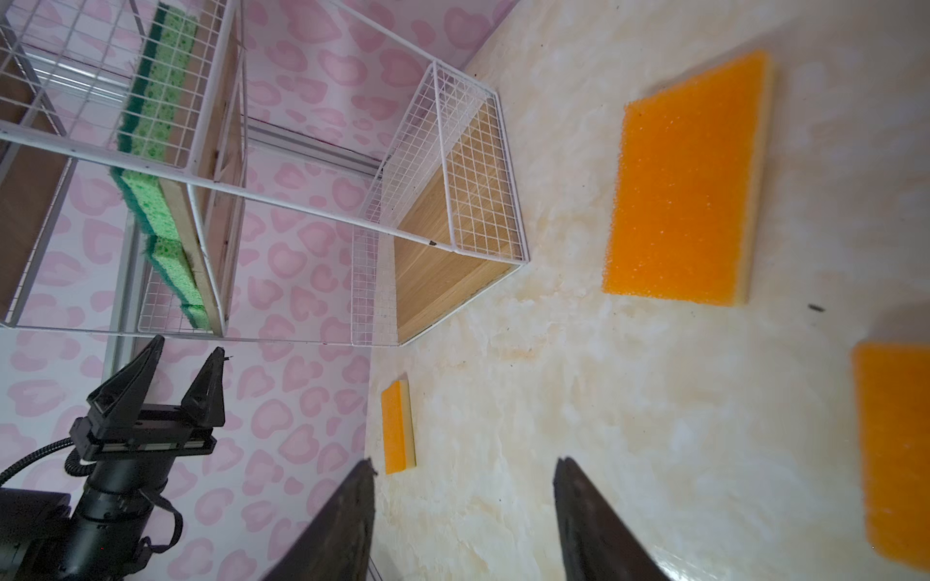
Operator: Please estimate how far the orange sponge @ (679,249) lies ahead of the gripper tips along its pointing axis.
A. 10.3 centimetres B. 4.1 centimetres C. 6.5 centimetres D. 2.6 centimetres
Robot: A.
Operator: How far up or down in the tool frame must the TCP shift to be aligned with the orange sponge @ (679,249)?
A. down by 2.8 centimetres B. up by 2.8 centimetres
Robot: B.
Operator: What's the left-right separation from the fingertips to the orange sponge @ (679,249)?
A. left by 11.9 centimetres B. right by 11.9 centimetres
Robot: B.
